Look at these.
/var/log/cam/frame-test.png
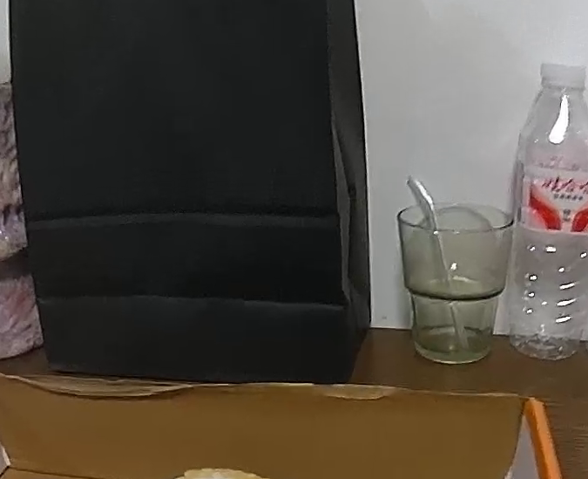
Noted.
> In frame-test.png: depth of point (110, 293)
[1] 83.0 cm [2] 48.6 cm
2
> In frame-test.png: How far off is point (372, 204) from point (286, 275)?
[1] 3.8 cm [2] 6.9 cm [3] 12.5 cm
3
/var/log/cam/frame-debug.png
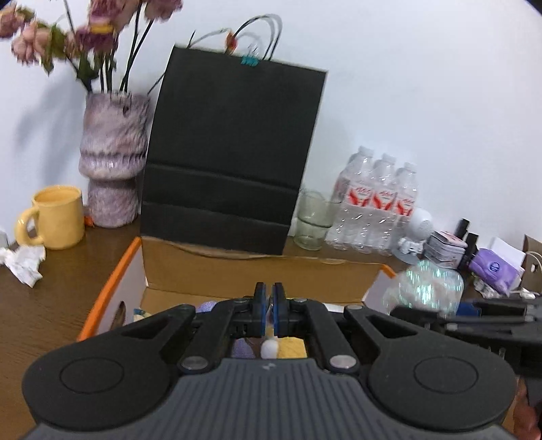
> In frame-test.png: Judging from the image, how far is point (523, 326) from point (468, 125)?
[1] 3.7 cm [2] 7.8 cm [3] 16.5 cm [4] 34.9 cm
3
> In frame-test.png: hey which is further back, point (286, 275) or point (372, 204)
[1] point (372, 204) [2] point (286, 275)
1
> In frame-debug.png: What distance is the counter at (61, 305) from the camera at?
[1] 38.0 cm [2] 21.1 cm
2
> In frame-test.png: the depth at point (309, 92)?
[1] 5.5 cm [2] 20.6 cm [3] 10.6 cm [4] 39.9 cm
4
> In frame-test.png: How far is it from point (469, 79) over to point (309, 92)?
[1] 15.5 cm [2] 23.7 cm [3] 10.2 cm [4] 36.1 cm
1
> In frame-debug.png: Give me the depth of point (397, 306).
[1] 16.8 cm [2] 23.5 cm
1
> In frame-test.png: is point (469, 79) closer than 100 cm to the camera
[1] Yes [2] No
1
